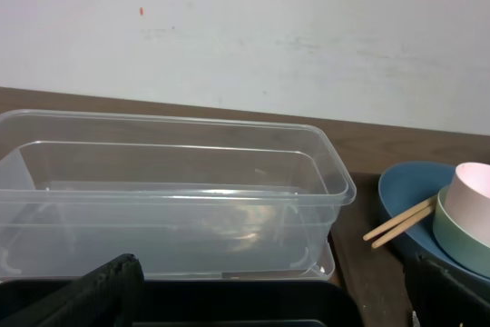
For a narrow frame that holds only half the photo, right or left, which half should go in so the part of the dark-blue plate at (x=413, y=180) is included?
right
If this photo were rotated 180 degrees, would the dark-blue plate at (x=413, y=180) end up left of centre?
yes
